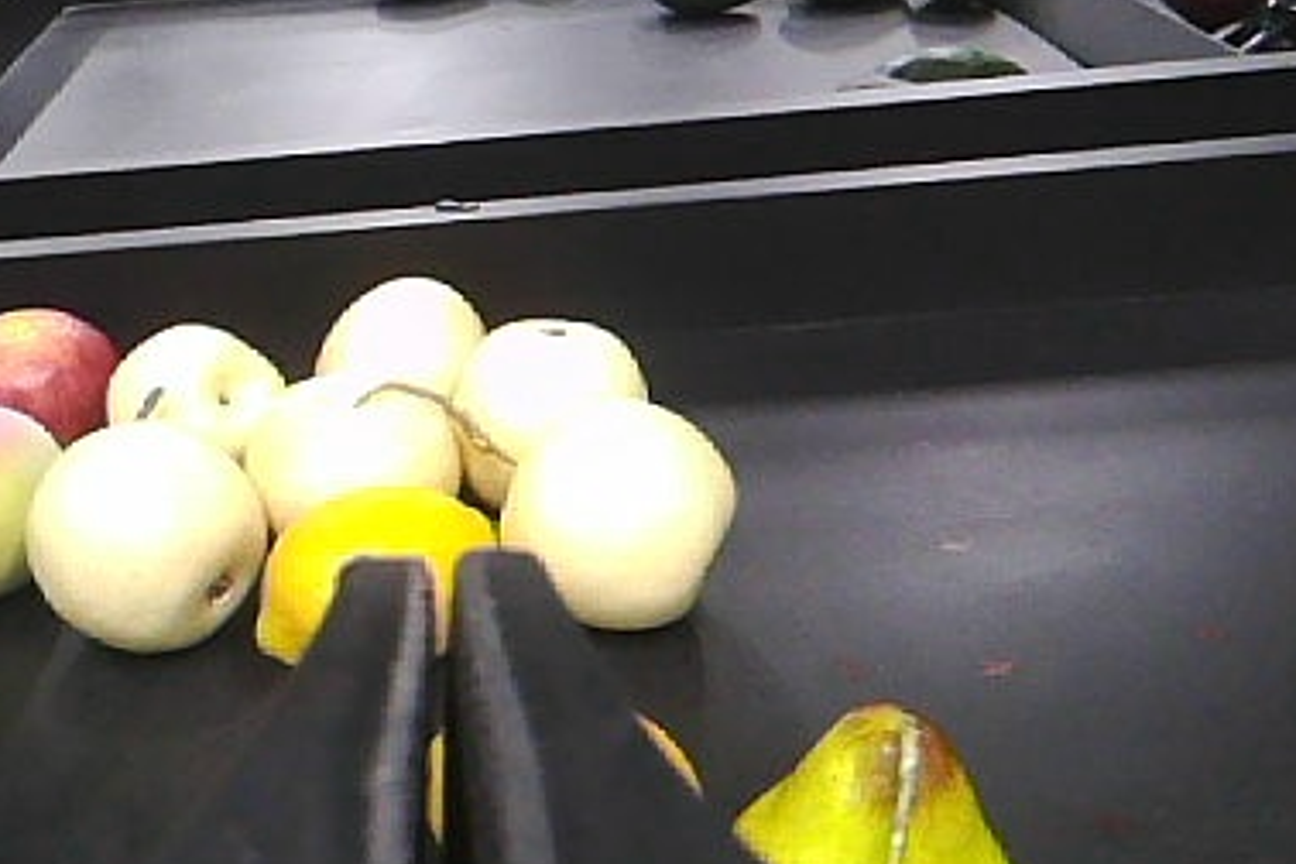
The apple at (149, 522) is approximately 8.5 cm in width.
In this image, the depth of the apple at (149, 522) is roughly 59.9 cm.
